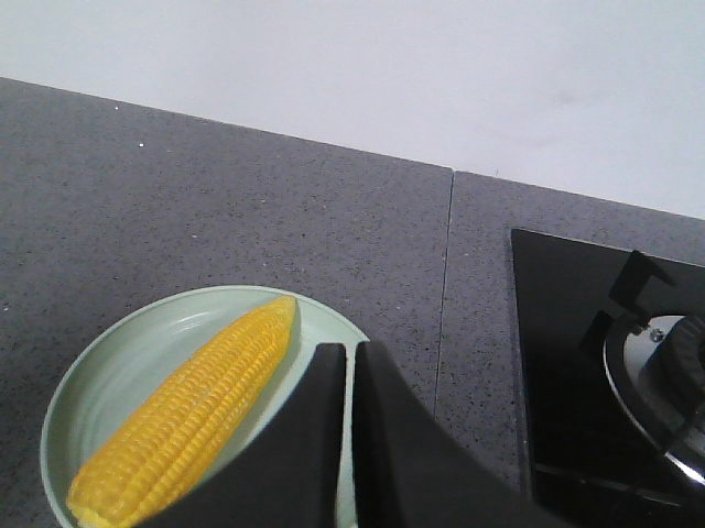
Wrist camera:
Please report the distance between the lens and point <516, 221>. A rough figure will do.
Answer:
approximately 546 mm
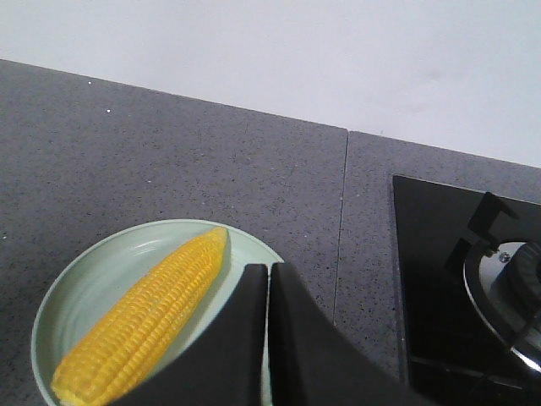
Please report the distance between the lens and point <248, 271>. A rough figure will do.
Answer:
approximately 110 mm
